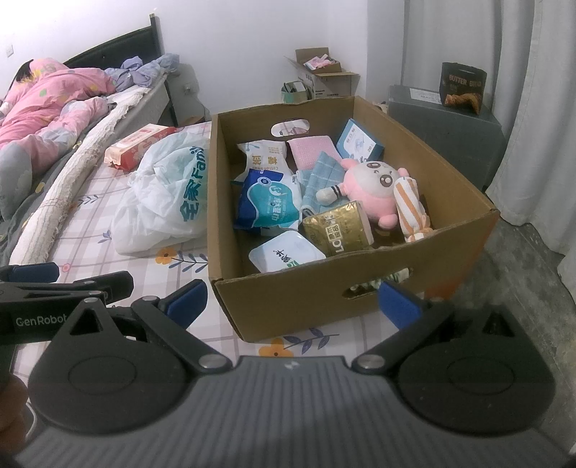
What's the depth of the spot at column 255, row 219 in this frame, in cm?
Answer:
34 cm.
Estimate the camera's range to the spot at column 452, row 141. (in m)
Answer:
1.04 m.
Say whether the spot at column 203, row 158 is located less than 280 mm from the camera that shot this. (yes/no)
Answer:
No.
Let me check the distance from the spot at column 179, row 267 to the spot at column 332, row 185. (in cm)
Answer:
26 cm.
